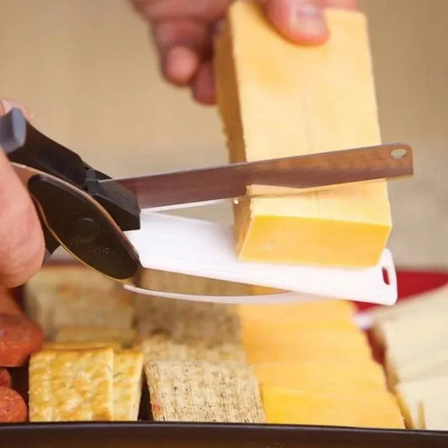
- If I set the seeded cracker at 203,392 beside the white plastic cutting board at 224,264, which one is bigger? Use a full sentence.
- Setting the seeded cracker at 203,392 against the white plastic cutting board at 224,264, the bigger one is the white plastic cutting board.
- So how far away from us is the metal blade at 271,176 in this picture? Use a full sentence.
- The distance between the lens and the metal blade at 271,176 is 40.9 centimetres.
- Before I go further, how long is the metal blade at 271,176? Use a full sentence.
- At full length, the metal blade at 271,176 measures close to 11.0 centimetres.
